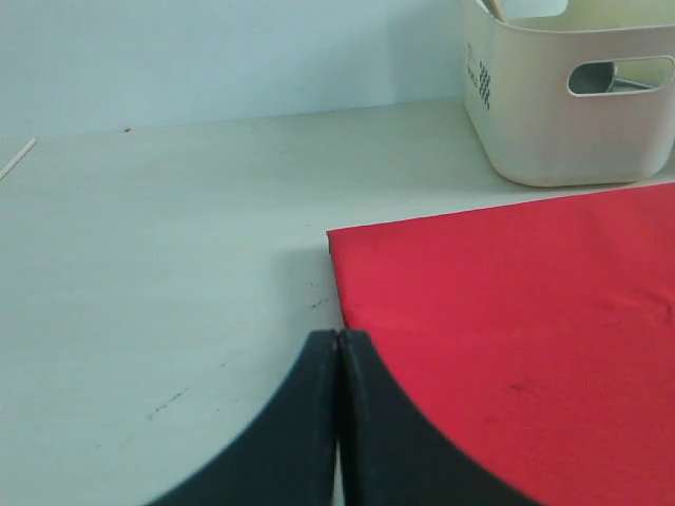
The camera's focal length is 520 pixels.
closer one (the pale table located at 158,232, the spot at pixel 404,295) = spot at pixel 404,295
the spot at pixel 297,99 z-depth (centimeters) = 65
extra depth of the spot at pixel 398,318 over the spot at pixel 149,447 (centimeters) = 5
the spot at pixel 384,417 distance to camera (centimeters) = 8
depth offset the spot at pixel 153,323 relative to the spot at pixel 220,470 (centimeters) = 31
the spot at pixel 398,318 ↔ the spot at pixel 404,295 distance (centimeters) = 2
